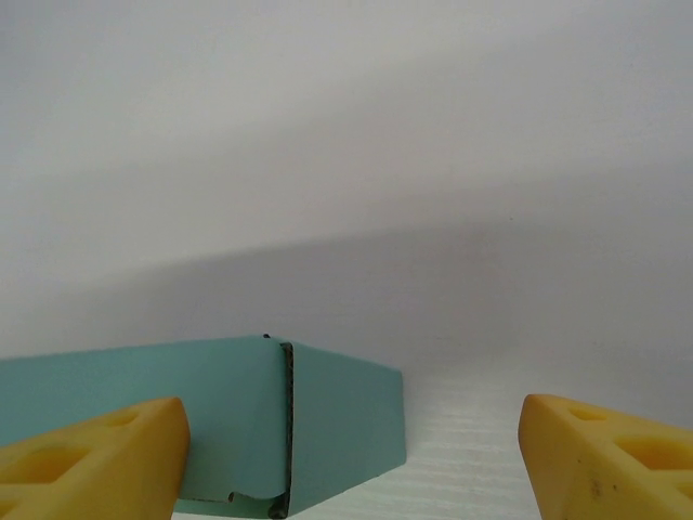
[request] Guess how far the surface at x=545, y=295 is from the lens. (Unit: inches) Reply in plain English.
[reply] The range from the camera to the surface at x=545, y=295 is 7 in.
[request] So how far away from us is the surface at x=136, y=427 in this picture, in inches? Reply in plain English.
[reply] The surface at x=136, y=427 is at a depth of 3 in.
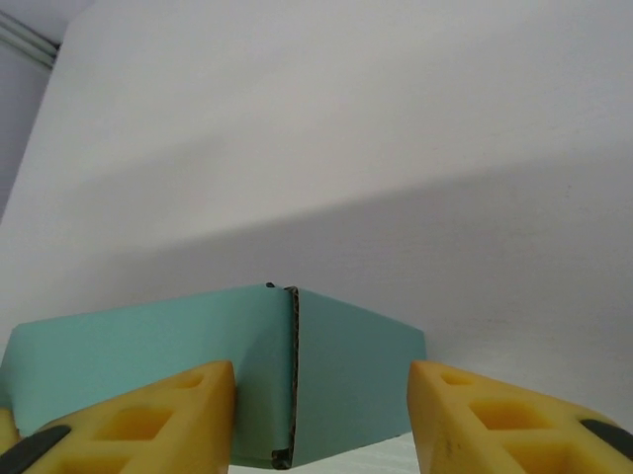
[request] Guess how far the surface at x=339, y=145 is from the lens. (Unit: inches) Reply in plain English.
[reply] The range from the camera to the surface at x=339, y=145 is 9 in.
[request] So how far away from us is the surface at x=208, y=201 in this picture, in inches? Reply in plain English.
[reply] The surface at x=208, y=201 is at a depth of 11 in.
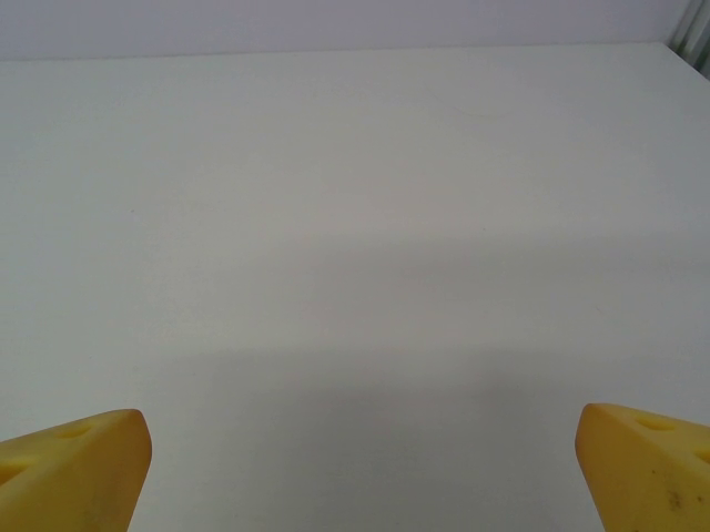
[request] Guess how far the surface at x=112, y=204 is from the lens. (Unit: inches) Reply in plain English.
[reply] The range from the camera to the surface at x=112, y=204 is 10 in.
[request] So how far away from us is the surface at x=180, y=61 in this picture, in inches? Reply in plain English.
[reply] The surface at x=180, y=61 is at a depth of 16 in.
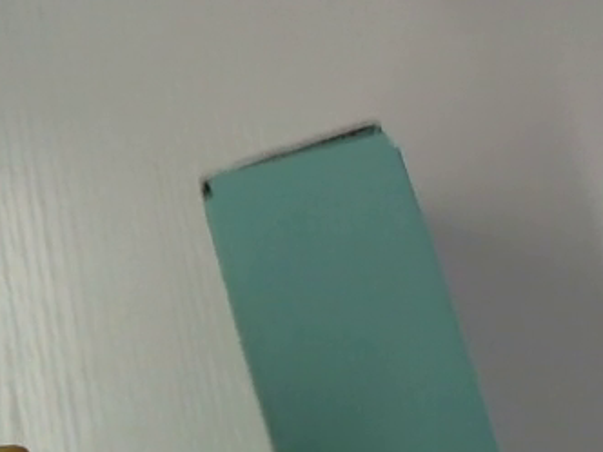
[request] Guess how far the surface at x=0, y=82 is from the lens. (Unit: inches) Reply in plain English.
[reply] The range from the camera to the surface at x=0, y=82 is 10 in.
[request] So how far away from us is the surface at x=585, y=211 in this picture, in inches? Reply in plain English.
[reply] The surface at x=585, y=211 is at a depth of 9 in.
